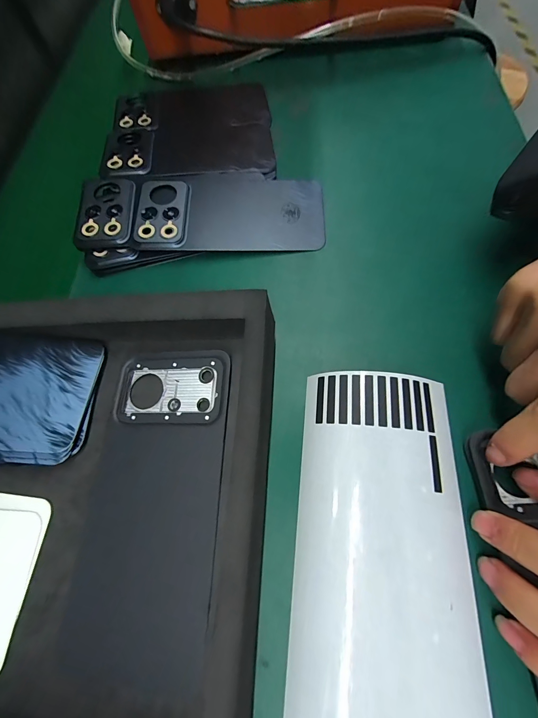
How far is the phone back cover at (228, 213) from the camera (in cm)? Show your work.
Edge pixels: (136, 213), (323, 212)
Physical span ≈ 15.7 cm
Apparent span = √((323 − 136)² + (213 − 212)²) = 187 px
Focal length ≈ 300 px
Distance = focal length × physical span ÷ apparent span = 300 × 15.7 ÷ 187 = 25.2 cm
